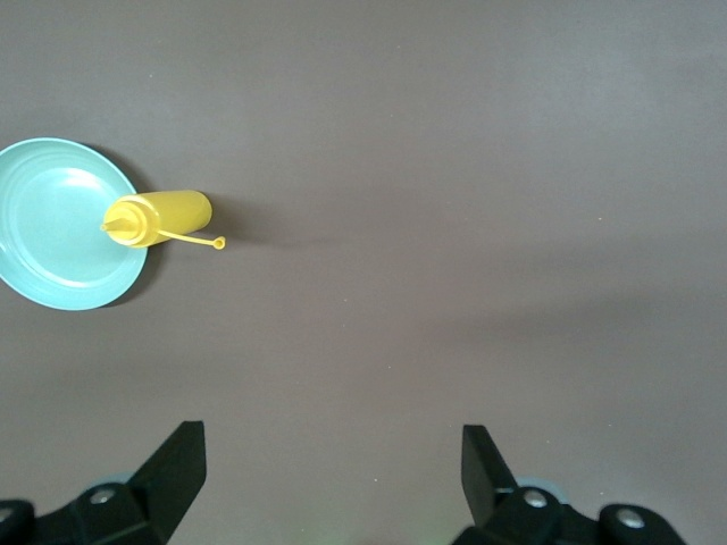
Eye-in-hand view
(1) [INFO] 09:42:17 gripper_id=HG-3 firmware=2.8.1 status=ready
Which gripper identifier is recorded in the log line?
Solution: The identifier is HG-3.
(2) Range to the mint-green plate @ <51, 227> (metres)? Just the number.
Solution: 0.520
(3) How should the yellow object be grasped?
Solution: It should be held gently around its body, without squeezing it hard.
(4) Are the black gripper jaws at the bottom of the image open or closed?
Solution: The gripper jaws are open.
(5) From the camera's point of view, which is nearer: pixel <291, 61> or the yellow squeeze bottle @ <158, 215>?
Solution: yellow squeeze bottle @ <158, 215>
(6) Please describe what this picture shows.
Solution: The picture shows a yellow squeeze bottle beside a mint-green plate on a plain grey surface, with black gripper fingers along the lower edge.
